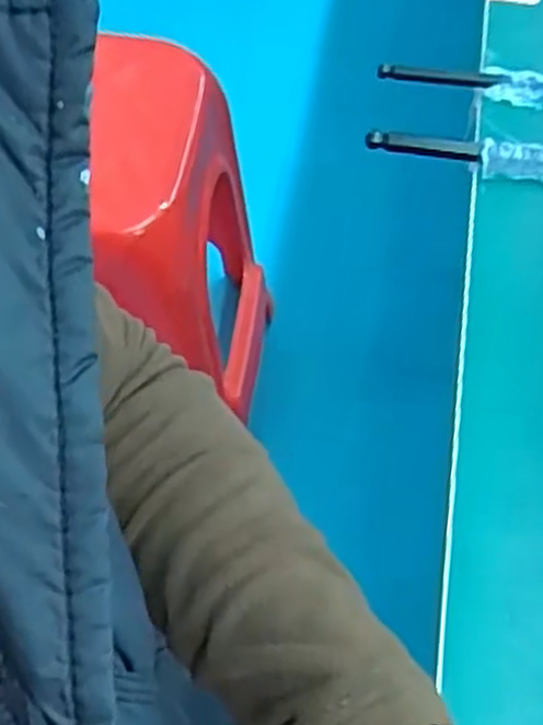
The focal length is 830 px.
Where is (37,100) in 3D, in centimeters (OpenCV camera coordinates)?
(-3.6, -4.0, 13.7)

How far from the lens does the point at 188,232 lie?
1.143m

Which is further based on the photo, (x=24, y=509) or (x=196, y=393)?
(x=196, y=393)

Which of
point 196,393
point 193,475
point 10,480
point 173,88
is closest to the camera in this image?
point 10,480

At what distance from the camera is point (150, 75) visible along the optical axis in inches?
40.00

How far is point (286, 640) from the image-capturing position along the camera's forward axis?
0.835 feet

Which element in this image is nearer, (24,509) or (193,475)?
(24,509)

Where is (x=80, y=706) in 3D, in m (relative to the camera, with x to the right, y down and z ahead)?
(-0.031, 0.056, 0.130)

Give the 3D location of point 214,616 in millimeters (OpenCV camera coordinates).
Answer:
(-19, 86, 272)

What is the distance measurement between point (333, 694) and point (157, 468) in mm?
112

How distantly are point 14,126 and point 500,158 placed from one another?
1.341ft

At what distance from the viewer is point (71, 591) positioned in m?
0.128

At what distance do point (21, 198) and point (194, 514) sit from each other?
17.9 centimetres

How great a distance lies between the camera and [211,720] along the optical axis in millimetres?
385

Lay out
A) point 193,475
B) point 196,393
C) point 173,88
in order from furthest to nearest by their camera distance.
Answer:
point 173,88, point 196,393, point 193,475

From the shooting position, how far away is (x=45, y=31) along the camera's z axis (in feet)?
0.445

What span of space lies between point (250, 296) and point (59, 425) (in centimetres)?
116.1

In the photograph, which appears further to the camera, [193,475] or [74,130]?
[193,475]

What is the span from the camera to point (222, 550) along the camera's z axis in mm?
282

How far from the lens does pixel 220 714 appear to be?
392mm

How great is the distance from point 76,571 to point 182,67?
0.954 meters

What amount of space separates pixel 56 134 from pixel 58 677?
86mm

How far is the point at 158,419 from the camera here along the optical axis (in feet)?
1.055
